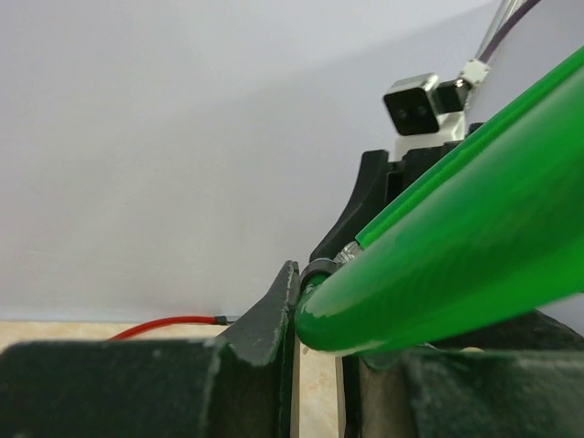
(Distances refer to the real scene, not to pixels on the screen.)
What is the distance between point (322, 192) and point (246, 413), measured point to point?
approximately 78.3 cm
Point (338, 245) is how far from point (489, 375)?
approximately 23.6 cm
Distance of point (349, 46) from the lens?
approximately 71.9 cm
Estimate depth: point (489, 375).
approximately 3.2 cm
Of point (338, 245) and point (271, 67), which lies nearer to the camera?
point (338, 245)
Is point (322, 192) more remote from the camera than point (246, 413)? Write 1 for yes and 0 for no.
1
